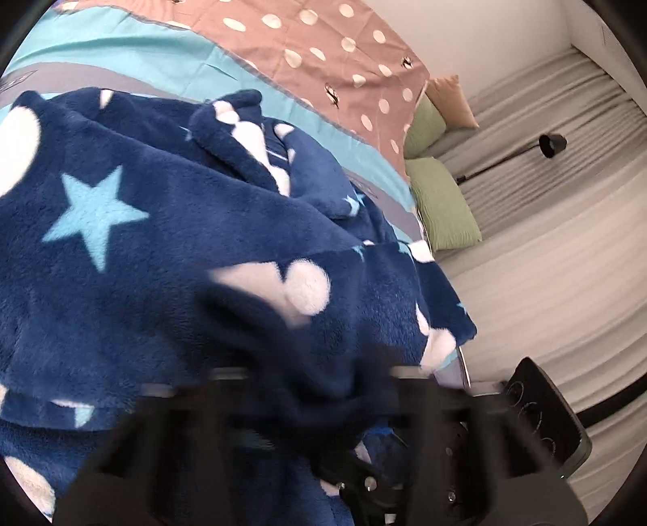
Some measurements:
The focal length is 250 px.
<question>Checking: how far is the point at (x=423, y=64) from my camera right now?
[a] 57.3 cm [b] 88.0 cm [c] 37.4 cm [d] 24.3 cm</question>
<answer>b</answer>
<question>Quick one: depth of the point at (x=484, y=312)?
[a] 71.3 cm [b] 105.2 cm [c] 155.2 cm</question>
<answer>b</answer>
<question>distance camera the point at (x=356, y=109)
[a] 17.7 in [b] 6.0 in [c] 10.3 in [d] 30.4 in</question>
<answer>d</answer>
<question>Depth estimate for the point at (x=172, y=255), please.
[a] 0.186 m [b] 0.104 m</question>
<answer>b</answer>
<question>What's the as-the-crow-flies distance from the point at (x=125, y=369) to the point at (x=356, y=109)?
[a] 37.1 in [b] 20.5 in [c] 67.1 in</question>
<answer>a</answer>
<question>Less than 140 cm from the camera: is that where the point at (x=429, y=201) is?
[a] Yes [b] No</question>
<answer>a</answer>
